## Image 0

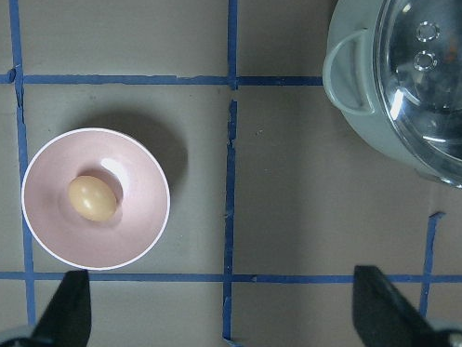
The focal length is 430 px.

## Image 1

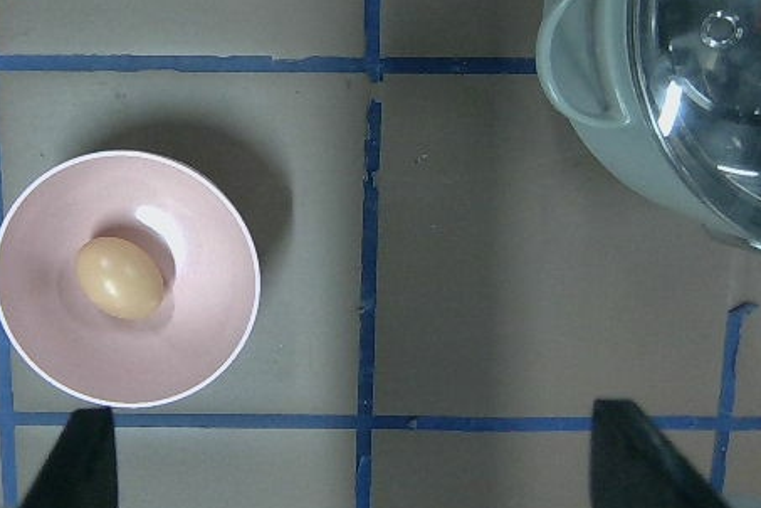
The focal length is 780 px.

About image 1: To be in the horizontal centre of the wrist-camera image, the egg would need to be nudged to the right.
